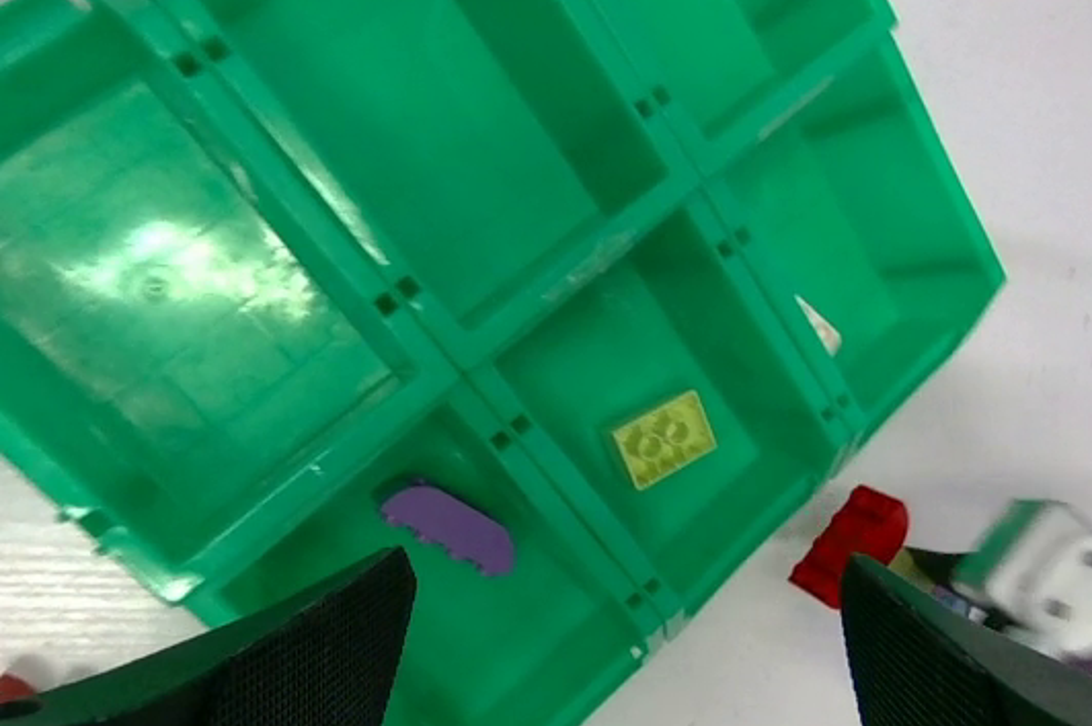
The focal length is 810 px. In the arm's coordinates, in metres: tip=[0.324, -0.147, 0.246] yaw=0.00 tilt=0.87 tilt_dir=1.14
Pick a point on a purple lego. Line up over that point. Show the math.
Purple lego: pixel (440, 521)
Going straight down, the gripper lands at: (411, 451)
Offset right in the image ~ 0.007 m
Offset up in the image ~ -0.028 m
Image right, in the arm's axes = (cos(yaw), sin(yaw)) = (cos(0.00), sin(0.00)) = (1.000, 0.000)
Image up, in the arm's axes = (-sin(yaw), cos(yaw)) = (0.000, 1.000)
Move = offset right * image right + offset up * image up = 0.007 * (1.000, 0.000) + (-0.028) * (0.000, 1.000) = (0.007, -0.028) m
Goal = tip + move = (0.324, -0.147) + (0.007, -0.028) = (0.331, -0.175) m
Length of the move = sqrt(0.007**2 + (-0.028)**2) = 0.029 m
Lined up before the move (within 0.02 m)? 0.029 >= 0.02, so no
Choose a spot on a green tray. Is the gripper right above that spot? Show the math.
Green tray: pixel (354, 234)
Going straight down, the gripper lands at: (411, 451)
Offset right in the image ~ -0.030 m
Offset up in the image ~ 0.080 m
Image right, in the arm's axes = (cos(yaw), sin(yaw)) = (cos(0.00), sin(0.00)) = (1.000, 0.000)
Image up, in the arm's axes = (-sin(yaw), cos(yaw)) = (0.000, 1.000)
Move = offset right * image right + offset up * image up = -0.030 * (1.000, 0.000) + 0.080 * (0.000, 1.000) = (-0.030, 0.080) m
Goal = tip + move = (0.324, -0.147) + (-0.030, 0.080) = (0.294, -0.067) m
Length of the move = sqrt((-0.030)**2 + 0.080**2) = 0.085 m
Lined up (within 0.02 m)? 0.085 >= 0.02, so no
